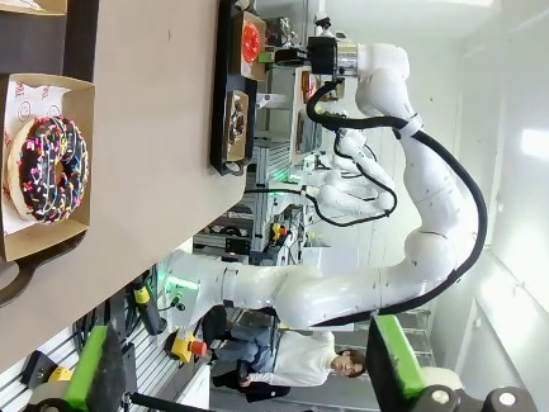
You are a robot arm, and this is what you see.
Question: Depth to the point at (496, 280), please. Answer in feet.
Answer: Roughly 12.6 feet.

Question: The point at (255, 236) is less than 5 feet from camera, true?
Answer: no

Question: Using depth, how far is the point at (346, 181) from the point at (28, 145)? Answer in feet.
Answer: It's about 8.9 feet.

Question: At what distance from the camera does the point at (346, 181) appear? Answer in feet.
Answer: 9.7 feet, roughly.

